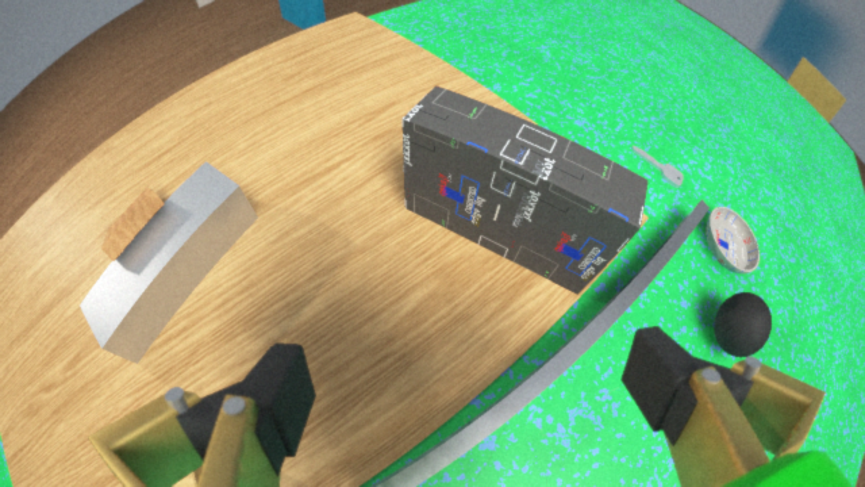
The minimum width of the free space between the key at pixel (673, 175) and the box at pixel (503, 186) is 11.7 cm.
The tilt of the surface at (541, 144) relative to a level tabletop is 0 degrees.
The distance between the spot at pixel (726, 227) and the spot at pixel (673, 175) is 6.5 cm.
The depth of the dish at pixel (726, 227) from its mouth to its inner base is 1.0 cm.
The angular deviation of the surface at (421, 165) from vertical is 0 degrees.
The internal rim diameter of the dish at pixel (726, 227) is 5.6 cm.
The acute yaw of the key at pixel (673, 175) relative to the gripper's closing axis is 42 degrees.
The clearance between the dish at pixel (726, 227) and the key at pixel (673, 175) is 3.6 cm.
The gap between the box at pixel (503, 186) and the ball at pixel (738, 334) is 9.7 cm.
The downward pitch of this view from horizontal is 60 degrees.
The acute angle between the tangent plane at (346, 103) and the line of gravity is 90 degrees.
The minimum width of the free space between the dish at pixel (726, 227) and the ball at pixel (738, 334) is 3.1 cm.
